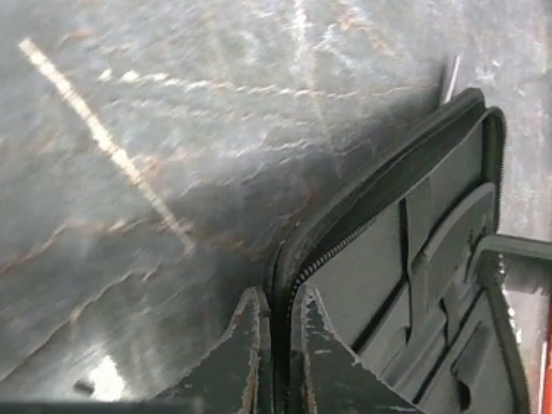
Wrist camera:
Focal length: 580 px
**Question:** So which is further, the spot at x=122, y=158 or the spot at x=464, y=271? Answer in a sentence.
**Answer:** It would be the spot at x=464, y=271.

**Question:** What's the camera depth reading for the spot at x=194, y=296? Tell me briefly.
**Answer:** Close to 166 millimeters.

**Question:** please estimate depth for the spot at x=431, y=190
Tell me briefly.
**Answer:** Estimated at 260 millimeters.

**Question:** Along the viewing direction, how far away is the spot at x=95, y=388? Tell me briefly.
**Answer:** Depth: 141 millimeters.

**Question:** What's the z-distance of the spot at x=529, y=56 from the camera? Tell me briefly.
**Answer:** 419 millimeters.

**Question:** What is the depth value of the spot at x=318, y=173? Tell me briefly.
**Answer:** Somewhere near 212 millimeters.

